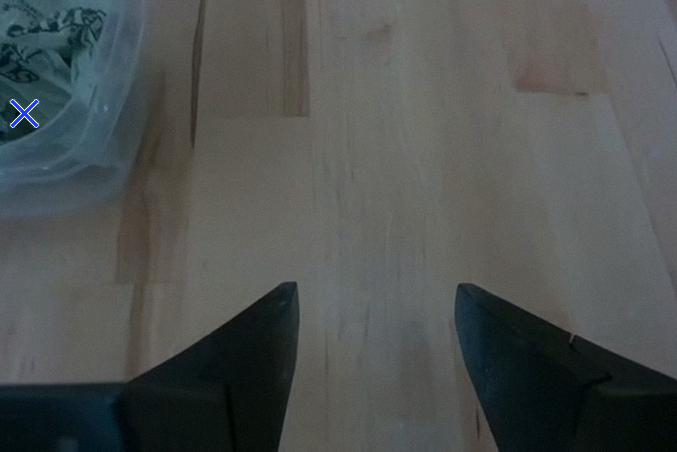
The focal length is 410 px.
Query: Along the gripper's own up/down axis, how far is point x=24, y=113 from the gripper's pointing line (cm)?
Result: 4.7 centimetres up in the wrist view.
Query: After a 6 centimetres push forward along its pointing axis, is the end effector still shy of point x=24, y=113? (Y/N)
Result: N
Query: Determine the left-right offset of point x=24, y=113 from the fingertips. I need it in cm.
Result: Something like 10.6 centimetres to the left.
